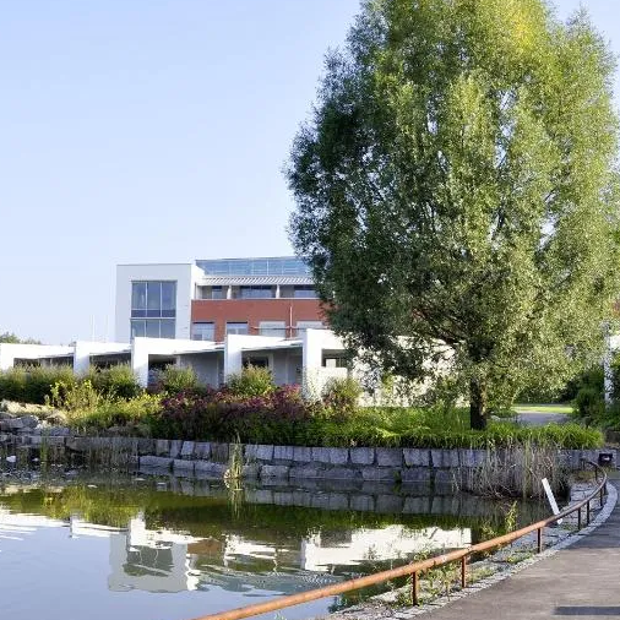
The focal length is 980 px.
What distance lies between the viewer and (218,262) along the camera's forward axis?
7508 cm

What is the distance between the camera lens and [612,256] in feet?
73.4

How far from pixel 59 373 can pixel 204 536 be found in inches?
991

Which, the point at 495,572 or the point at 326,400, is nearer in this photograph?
the point at 495,572

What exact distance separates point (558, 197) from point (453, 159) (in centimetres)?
276

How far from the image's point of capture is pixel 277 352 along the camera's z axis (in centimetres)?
4488

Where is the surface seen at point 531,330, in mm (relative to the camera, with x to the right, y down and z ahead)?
(4718, 431, 20810)

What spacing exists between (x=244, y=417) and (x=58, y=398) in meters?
13.3

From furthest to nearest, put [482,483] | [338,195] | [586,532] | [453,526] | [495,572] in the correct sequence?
[338,195], [482,483], [453,526], [586,532], [495,572]

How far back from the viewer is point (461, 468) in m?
20.9

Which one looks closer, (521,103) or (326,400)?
(521,103)

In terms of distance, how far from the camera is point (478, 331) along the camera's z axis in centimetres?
2090

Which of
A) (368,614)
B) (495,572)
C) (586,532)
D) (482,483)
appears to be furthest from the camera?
(482,483)

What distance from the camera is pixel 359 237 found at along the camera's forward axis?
21977 millimetres

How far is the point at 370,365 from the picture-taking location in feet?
75.5

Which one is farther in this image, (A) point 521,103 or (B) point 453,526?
(A) point 521,103

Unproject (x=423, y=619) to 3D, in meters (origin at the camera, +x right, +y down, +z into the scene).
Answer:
(0.93, 2.53, 8.04)

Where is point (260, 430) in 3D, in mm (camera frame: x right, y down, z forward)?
(-1237, 3009, 24454)

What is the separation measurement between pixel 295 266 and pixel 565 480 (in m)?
53.3

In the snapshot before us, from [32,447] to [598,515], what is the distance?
771 inches

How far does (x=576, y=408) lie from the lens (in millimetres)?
35015

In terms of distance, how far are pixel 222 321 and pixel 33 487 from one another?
40383mm

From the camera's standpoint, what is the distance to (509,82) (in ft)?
70.9
